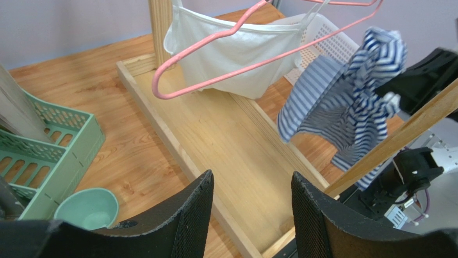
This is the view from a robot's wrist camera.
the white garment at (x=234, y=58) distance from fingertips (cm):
36.7
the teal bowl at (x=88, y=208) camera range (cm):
46.2
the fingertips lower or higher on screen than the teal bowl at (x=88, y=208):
higher
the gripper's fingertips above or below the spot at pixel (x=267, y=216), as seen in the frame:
above
